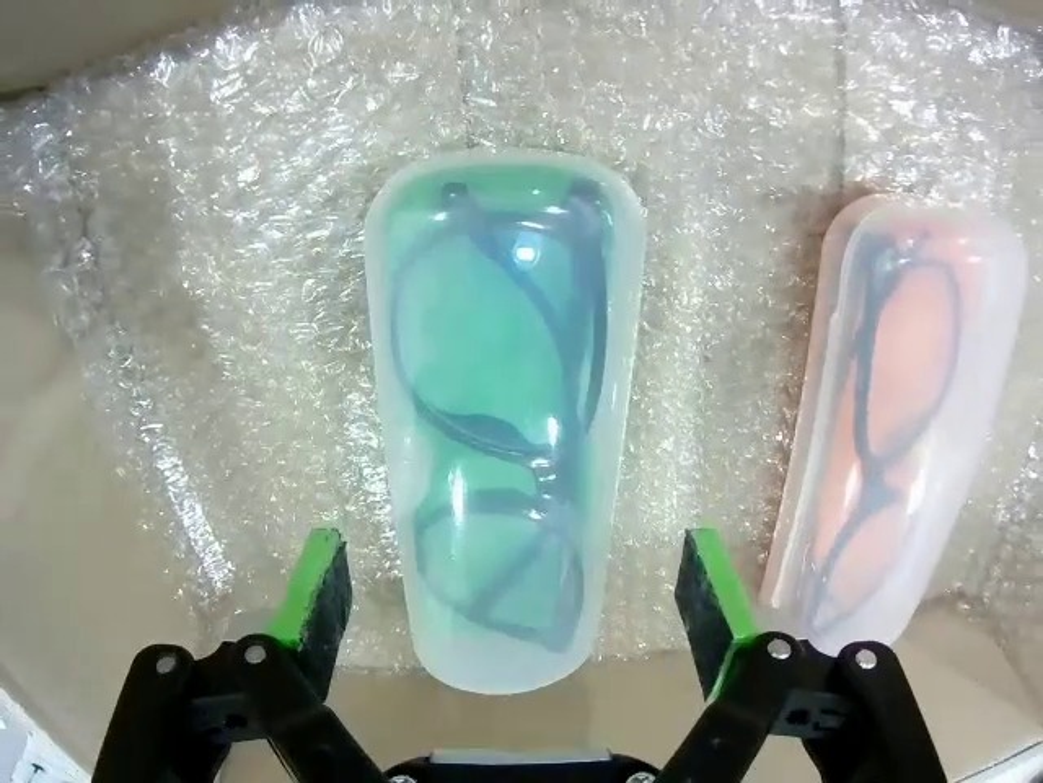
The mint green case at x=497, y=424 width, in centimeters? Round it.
~7 centimeters
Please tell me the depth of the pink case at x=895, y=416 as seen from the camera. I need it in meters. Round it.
~0.14 meters
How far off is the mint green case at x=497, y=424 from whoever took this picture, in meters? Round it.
~0.14 meters
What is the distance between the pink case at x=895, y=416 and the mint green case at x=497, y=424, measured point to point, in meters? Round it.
~0.11 meters
